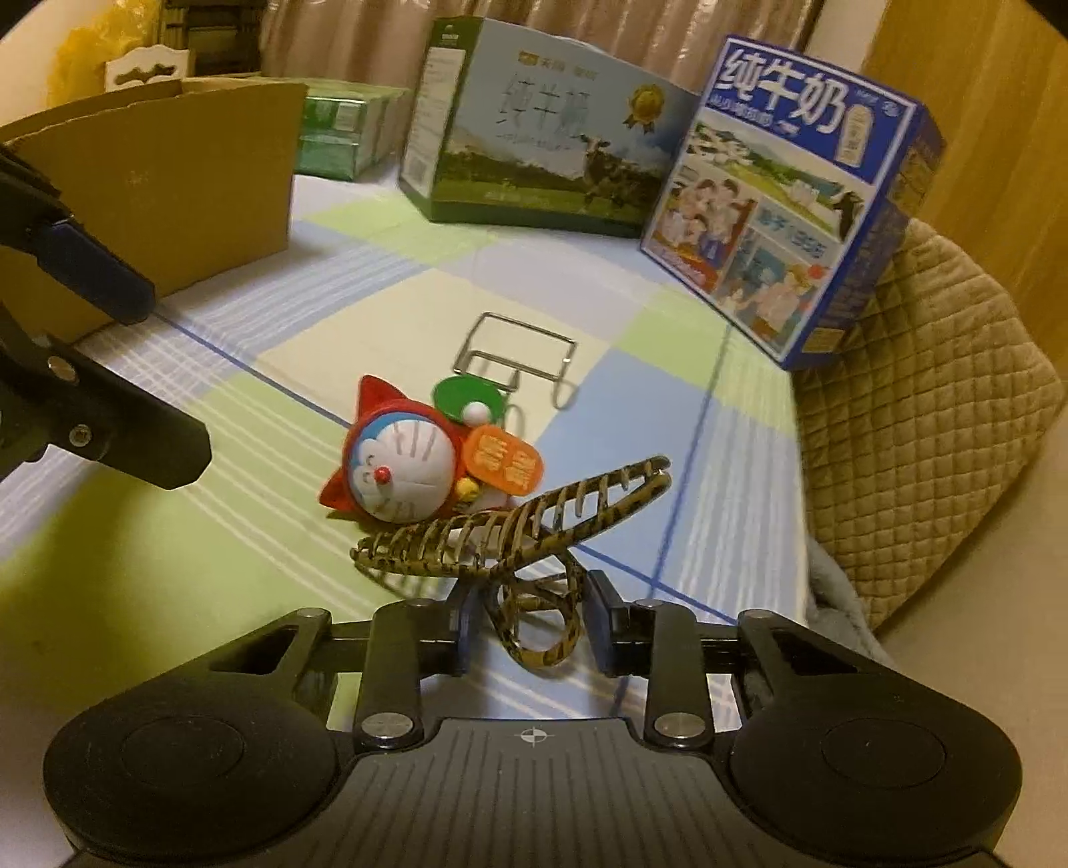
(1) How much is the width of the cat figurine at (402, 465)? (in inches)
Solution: 1.6 in
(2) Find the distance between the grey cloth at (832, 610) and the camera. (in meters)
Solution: 0.535 m
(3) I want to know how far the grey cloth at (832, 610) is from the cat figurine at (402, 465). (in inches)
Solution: 23.6 in
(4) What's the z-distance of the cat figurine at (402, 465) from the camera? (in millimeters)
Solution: 155 mm
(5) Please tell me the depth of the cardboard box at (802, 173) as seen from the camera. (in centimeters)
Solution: 33.2 cm
